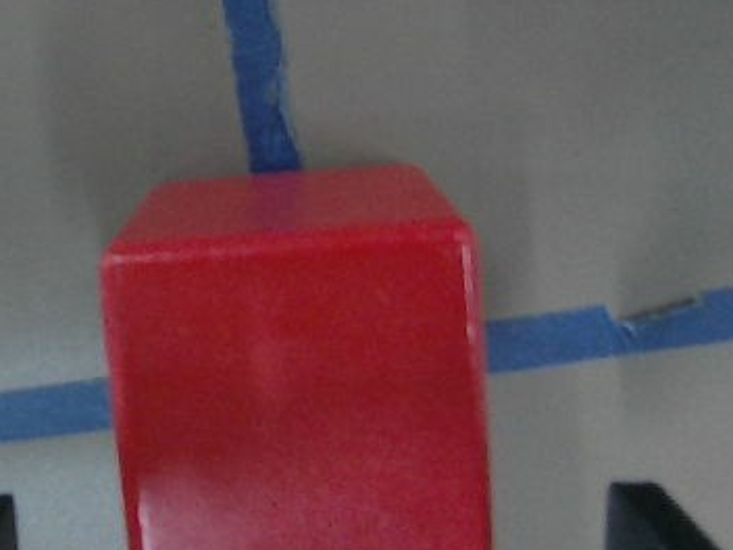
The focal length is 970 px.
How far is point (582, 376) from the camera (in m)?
0.17
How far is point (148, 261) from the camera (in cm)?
12.7
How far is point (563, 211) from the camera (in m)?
0.17
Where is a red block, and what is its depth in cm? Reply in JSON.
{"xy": [296, 326], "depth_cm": 12.6}
